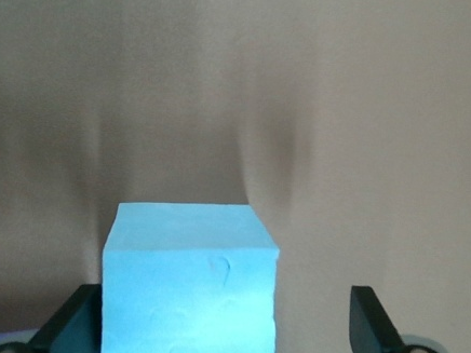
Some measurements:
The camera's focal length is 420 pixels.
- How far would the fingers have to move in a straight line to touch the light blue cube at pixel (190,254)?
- 4.3 cm.
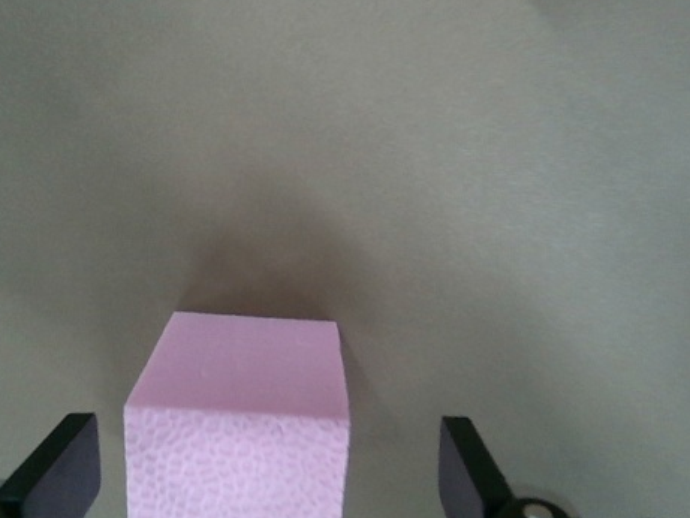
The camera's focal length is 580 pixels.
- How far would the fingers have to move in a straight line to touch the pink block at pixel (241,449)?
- 1.7 cm.
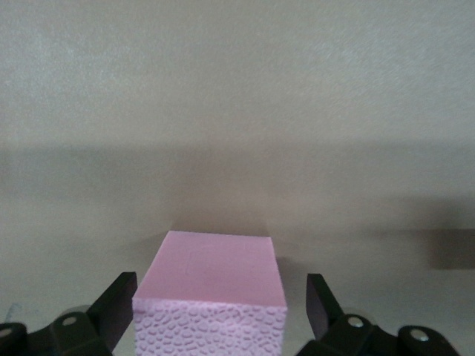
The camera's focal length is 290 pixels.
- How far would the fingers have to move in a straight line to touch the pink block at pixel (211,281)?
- 4.8 cm.
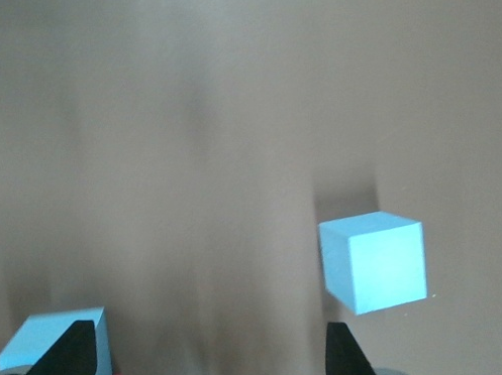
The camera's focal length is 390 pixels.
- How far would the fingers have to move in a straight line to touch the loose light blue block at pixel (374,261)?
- 17.1 cm.
